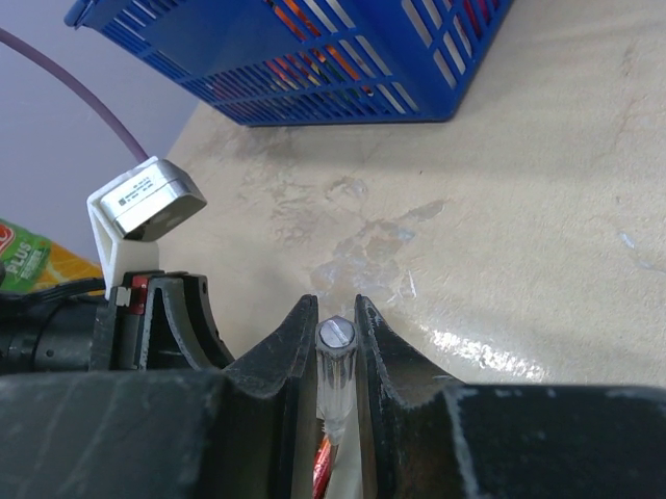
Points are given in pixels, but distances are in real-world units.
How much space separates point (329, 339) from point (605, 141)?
0.634ft

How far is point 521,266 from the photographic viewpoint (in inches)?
8.49

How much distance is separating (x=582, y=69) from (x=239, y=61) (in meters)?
0.258

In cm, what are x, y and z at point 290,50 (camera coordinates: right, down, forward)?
(-3.6, -14.7, 29.1)

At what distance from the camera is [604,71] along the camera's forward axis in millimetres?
237

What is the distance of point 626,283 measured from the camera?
0.181m

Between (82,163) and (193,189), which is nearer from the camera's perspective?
(193,189)

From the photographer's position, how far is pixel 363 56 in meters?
0.259

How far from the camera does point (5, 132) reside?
0.566 m

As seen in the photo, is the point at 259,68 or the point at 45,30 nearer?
the point at 259,68

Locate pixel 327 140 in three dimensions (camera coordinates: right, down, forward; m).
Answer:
(-0.013, -0.110, 0.392)

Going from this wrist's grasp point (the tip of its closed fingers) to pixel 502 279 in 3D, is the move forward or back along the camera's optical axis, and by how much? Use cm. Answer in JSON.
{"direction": "forward", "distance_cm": 7.0}

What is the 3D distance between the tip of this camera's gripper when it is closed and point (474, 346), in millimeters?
99

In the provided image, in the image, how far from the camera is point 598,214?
0.202m

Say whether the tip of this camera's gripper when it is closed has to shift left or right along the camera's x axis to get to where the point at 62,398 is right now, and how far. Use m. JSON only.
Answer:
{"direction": "left", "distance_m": 0.021}

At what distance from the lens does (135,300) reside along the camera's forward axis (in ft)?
0.690

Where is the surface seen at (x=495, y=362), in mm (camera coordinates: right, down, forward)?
(77, 53, 202)

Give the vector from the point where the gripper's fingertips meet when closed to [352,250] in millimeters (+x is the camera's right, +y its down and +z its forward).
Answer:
(9, -22, 153)

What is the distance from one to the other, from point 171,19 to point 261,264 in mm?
212

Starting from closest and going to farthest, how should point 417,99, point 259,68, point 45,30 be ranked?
point 417,99 → point 259,68 → point 45,30

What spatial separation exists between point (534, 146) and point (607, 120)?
0.038 metres

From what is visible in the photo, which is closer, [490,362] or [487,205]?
[490,362]

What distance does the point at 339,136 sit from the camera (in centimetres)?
38.2

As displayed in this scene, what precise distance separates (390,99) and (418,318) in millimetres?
164

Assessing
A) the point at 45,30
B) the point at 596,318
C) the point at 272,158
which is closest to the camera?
the point at 596,318

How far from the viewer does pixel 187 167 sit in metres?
0.598

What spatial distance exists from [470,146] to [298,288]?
16.3cm
